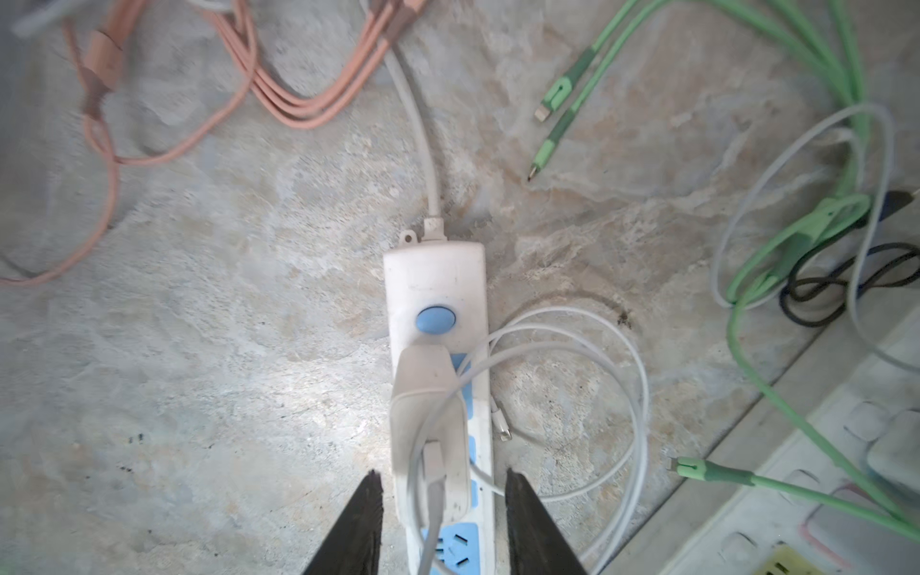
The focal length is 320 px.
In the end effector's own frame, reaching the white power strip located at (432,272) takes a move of 0.3 cm left, 3.0 cm up and 9.0 cm forward.
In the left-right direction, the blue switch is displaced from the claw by 0.2 cm left.
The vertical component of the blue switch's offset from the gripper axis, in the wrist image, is 1.0 cm up.
